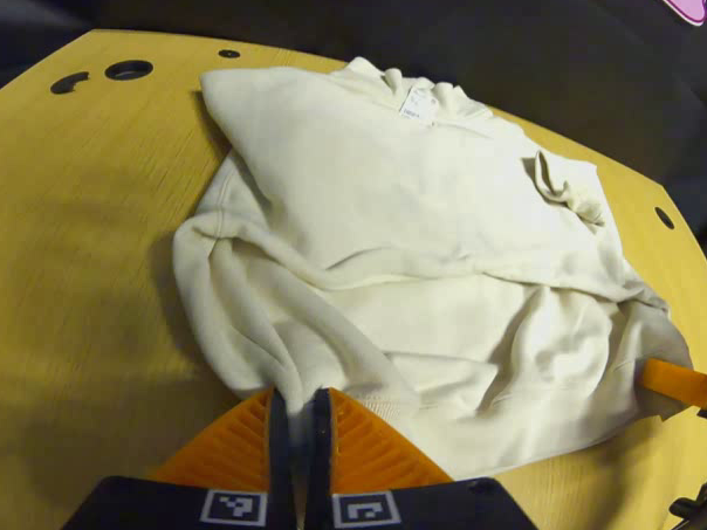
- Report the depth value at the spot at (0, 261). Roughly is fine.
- 6 inches, roughly.
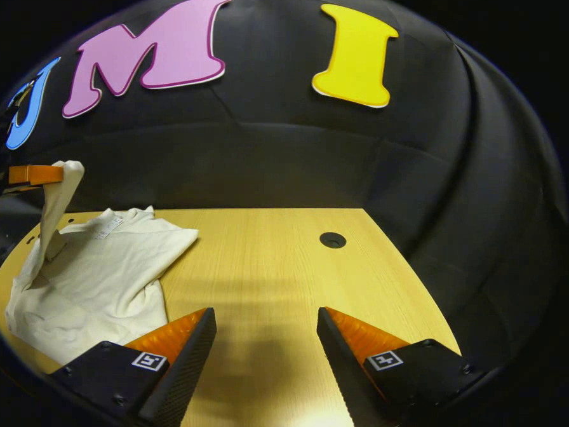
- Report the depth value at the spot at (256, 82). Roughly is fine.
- 11 inches, roughly.
